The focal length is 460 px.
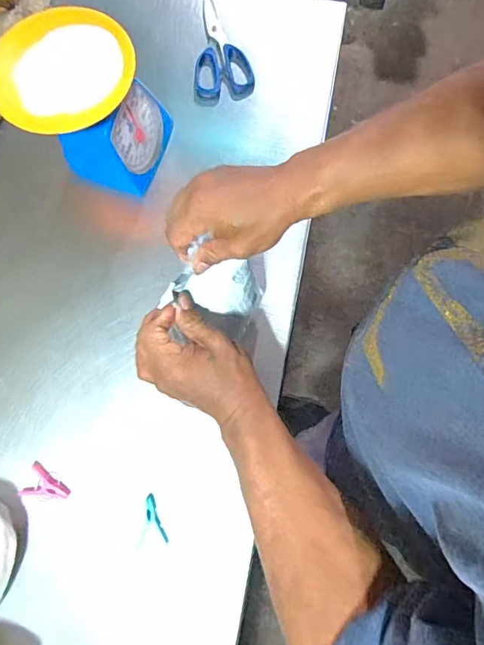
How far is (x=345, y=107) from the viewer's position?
1.496m

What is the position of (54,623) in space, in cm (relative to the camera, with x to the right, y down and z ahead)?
(-20.7, 33.2, 56.2)

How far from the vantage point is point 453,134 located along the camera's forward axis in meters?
0.330

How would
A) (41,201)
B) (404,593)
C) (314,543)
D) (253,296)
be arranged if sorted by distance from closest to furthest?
(404,593)
(314,543)
(253,296)
(41,201)

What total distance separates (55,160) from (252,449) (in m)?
0.578

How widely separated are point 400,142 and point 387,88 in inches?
55.33

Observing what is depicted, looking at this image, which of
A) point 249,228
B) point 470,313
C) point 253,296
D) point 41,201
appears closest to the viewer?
point 470,313

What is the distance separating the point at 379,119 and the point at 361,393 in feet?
0.721

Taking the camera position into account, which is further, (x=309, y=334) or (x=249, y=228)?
(x=309, y=334)

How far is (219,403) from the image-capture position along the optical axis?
419mm

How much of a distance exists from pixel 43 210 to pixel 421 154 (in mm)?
600

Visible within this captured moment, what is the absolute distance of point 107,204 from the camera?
0.789 m

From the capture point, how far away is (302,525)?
359mm

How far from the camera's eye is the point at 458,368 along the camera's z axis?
9.91 inches

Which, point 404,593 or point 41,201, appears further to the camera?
point 41,201

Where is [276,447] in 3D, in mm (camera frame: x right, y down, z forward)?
(30, 102, 392)

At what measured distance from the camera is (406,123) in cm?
34.4

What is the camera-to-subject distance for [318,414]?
1258 millimetres

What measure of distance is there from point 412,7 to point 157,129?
4.978 feet

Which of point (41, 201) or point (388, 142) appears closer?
point (388, 142)

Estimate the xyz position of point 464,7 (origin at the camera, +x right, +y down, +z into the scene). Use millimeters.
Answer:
(854, -1207, 1614)

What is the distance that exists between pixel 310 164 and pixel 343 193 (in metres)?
0.038

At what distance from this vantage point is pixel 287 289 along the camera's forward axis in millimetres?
609
